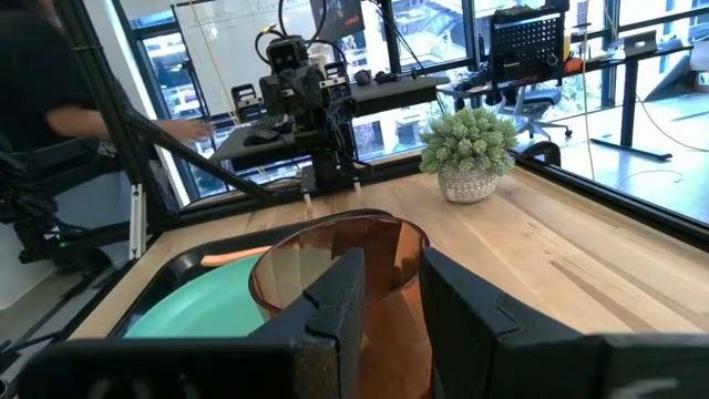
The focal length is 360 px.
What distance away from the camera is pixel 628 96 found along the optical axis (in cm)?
281.7

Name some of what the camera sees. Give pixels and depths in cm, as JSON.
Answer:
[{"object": "cup", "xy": [300, 278], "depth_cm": 19.9}]

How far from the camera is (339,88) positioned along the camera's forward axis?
0.58 metres

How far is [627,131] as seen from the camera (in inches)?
115.36

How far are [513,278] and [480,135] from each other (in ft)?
0.78

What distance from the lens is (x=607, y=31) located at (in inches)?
113.40

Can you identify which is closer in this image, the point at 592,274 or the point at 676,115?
the point at 592,274

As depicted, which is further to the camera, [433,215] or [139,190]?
[139,190]

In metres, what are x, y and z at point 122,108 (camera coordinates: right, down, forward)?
(-0.440, -0.170, 0.658)

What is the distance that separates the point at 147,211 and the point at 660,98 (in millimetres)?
4774

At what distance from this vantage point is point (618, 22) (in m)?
3.33

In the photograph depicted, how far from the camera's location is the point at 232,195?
821 mm

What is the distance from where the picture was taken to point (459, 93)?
95.63 inches

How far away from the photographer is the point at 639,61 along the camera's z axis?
248.5 centimetres

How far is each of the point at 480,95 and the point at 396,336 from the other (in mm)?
2430

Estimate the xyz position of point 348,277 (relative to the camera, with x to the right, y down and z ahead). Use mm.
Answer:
(-3, 17, 82)

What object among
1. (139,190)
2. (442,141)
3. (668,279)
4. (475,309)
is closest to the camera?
(475,309)

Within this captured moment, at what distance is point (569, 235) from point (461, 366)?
0.44 metres
